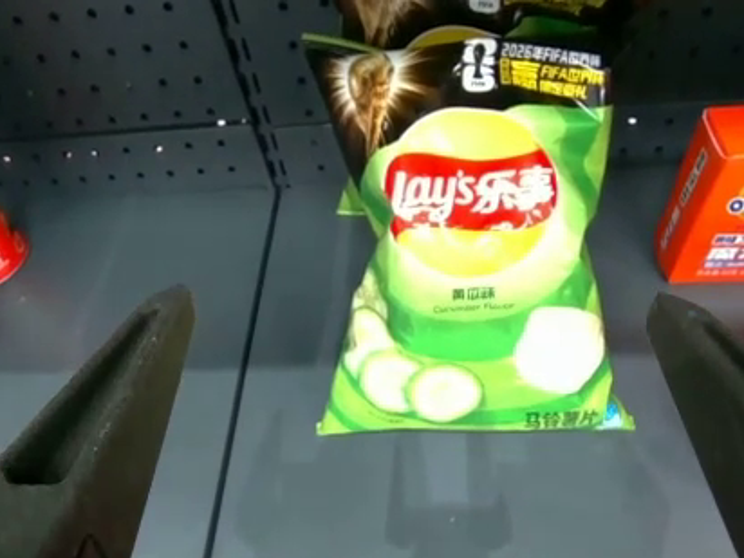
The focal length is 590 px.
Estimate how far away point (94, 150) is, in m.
0.445
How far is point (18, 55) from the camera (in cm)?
38.3
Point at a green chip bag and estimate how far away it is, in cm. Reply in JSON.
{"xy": [472, 118], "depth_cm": 26.1}
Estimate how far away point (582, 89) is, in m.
0.270
